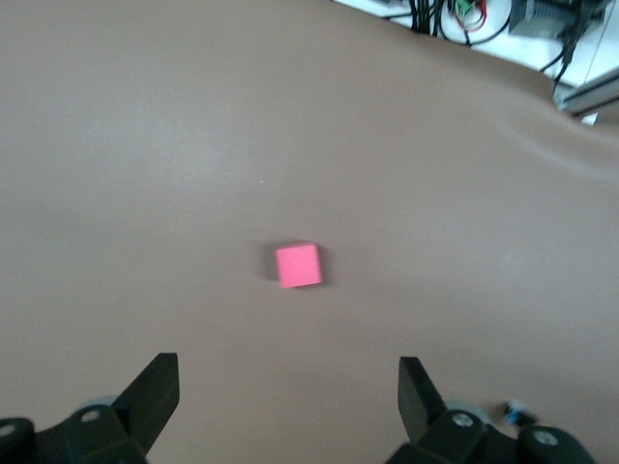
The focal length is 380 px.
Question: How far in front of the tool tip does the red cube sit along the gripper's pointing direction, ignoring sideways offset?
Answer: In the pointing direction, the distance still to close between the jaws and the red cube is 0.402 m.

